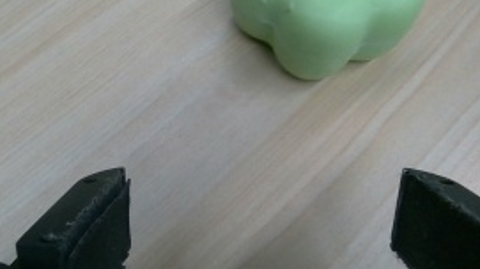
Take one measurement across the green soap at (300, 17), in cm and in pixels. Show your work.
Real size ≈ 6.1 cm
Edge pixels: (234, 17), (415, 17)
Size in pixels = 415 − 234 = 181 px
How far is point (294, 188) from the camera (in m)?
0.136
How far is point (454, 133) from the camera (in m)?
0.146
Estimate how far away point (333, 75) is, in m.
0.150
